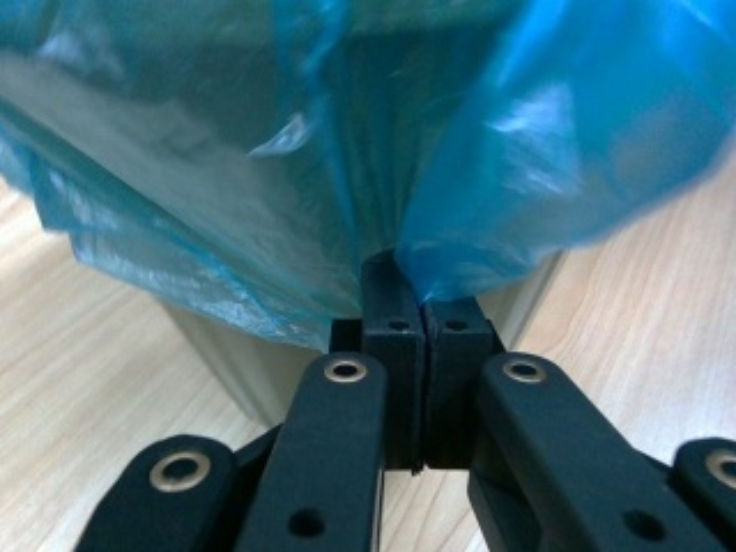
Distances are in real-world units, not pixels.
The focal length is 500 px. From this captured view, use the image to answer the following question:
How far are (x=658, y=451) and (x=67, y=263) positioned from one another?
0.331 metres

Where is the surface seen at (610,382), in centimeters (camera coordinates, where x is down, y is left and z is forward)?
(5.0, -11.4, 23.7)

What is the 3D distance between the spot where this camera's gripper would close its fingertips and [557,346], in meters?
0.165

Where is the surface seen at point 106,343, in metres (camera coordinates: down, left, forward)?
(0.036, 0.139, 0.260)

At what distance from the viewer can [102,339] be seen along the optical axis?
10.34 inches

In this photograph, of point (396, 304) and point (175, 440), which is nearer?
point (175, 440)

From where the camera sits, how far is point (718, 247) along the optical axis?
0.291 meters

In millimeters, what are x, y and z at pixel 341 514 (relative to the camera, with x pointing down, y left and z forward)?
(23, 3, 49)

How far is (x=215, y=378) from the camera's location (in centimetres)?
24.5

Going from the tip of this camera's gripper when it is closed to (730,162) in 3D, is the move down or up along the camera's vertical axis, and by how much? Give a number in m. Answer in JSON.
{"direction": "up", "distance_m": 0.084}

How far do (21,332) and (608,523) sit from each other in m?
0.306

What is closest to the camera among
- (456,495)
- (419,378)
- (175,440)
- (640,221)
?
(175,440)

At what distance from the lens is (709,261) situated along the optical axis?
0.934ft

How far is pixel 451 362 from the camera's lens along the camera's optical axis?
0.080m

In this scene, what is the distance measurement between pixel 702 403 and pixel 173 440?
0.246m

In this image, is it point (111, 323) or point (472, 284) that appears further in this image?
point (111, 323)

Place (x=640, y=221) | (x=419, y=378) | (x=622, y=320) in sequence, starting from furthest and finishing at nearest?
1. (x=640, y=221)
2. (x=622, y=320)
3. (x=419, y=378)

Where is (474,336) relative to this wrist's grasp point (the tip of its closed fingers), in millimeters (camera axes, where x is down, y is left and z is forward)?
(3, -9, -34)

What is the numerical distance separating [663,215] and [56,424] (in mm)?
356

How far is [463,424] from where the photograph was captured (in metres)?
0.083

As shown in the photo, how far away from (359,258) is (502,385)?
0.144 ft

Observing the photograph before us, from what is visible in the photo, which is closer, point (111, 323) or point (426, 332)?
point (426, 332)

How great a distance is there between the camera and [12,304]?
11.04 inches

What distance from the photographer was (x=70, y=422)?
0.232 m

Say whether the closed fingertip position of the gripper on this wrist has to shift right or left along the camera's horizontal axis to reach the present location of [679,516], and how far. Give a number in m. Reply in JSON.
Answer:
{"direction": "right", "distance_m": 0.022}

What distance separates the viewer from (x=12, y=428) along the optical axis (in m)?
0.230
